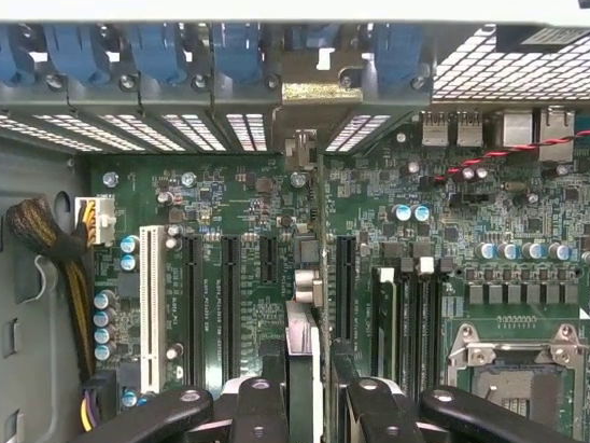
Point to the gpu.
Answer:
(303, 323)

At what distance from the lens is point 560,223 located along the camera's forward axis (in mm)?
234

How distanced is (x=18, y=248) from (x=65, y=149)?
5.2 centimetres

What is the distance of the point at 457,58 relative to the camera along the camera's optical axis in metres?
0.14

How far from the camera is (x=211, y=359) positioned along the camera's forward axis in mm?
227

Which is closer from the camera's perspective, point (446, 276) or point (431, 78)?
point (431, 78)

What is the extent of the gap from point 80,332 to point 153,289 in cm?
4.4

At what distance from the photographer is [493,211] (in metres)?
0.23

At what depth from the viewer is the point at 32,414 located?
0.18m

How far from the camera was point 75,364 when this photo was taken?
215 mm

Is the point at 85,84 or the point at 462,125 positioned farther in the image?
the point at 462,125

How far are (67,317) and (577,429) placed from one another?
0.28 meters

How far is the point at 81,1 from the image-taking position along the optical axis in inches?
2.97

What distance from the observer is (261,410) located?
0.10m

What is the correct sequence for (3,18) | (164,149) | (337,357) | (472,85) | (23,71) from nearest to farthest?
1. (3,18)
2. (23,71)
3. (337,357)
4. (472,85)
5. (164,149)

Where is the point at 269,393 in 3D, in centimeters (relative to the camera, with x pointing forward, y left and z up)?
(10.4, 0.6, -4.3)

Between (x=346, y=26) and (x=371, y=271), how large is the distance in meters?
0.14

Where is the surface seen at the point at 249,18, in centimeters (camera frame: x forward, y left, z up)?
(7.8, 0.8, 3.7)
